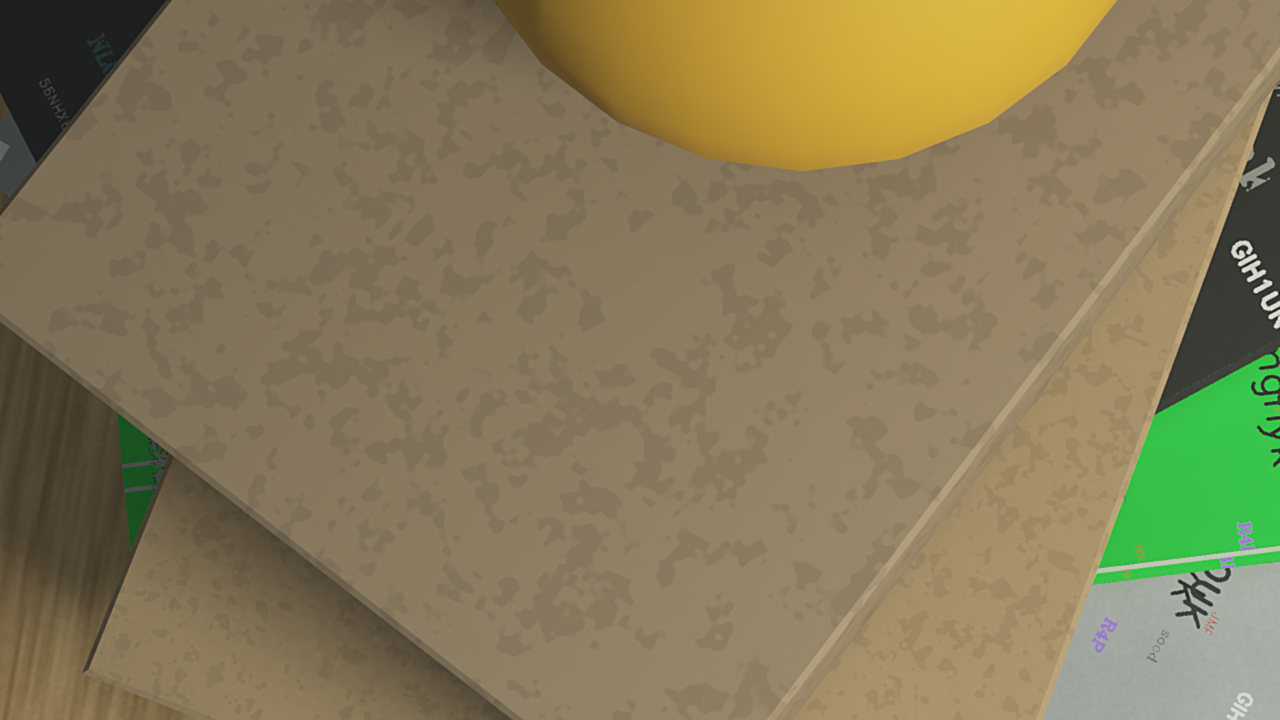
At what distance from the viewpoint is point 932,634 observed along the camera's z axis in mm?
466

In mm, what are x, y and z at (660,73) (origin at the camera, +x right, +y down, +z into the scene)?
(2, -30, 386)

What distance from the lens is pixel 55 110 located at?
513 millimetres

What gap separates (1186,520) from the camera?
511 mm

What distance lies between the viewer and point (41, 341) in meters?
0.440

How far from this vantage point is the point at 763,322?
0.435 metres

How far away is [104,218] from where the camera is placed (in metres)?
0.442

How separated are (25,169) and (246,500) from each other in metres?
0.137

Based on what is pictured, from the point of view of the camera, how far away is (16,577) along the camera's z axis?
0.576 meters

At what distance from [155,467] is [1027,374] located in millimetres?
145

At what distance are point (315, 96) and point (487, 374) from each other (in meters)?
0.040

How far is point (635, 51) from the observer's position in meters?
0.385

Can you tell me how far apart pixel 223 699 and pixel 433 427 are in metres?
0.057

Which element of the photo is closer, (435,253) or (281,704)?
(435,253)

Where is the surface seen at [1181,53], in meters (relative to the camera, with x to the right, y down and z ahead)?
(0.065, -0.037, 0.437)

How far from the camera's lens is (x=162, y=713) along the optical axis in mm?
572

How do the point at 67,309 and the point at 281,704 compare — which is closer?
the point at 67,309

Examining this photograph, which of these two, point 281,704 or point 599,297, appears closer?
point 599,297

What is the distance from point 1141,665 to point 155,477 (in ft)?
0.479

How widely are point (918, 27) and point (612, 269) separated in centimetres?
7.2

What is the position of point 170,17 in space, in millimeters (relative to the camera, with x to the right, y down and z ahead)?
(-57, -42, 445)
